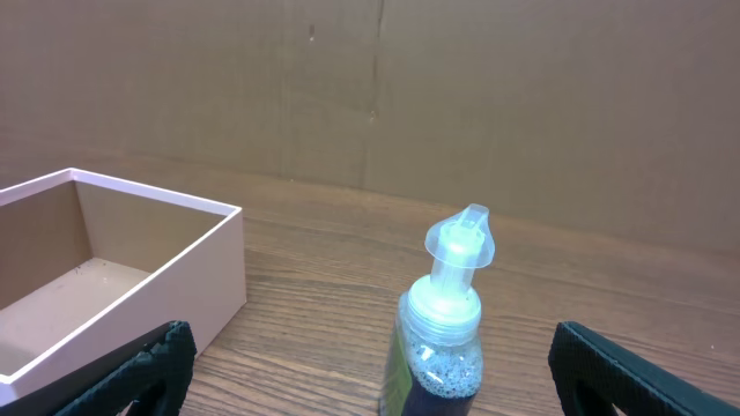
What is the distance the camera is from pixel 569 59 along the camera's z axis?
0.500 meters

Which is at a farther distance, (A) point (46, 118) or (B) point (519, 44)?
(A) point (46, 118)

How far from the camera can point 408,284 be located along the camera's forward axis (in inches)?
16.53

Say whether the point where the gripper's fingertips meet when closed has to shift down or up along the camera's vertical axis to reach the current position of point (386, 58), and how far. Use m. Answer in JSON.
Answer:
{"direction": "up", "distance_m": 0.249}

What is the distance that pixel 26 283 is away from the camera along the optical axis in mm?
336

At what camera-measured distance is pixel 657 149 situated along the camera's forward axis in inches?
20.73

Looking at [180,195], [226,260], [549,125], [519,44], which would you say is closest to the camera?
[226,260]

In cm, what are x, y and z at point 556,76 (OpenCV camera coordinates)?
(26.1, -17.8, 51.1)

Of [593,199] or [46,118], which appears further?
[46,118]

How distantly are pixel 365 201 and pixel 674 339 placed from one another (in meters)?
0.414

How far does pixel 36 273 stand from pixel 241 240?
0.197m

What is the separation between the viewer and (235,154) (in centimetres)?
65.5

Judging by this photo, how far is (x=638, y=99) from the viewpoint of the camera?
50.5 centimetres

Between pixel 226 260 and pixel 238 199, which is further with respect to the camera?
pixel 238 199

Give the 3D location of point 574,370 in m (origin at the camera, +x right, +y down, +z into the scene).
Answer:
(0.047, 0.037, 0.084)

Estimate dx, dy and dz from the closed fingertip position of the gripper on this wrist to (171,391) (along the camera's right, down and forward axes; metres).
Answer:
(-0.045, 0.008, -0.008)

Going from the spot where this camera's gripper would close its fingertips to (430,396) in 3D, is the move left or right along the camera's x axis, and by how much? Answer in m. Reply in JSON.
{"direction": "right", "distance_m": 0.031}

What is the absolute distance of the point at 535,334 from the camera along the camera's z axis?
14.55 inches

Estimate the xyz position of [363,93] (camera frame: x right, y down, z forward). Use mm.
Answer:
(-5, -172, 569)

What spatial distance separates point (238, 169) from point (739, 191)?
0.770 m

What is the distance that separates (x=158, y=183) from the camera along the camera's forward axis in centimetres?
58.1

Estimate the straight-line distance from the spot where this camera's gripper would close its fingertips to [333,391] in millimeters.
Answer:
225

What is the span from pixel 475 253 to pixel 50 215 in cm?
37.8

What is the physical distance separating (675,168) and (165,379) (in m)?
0.669

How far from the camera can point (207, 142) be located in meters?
0.656

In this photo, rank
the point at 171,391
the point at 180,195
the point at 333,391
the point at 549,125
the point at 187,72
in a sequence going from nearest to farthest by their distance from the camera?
the point at 171,391 → the point at 333,391 → the point at 180,195 → the point at 549,125 → the point at 187,72

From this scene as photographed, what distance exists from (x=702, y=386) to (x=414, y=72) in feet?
1.553
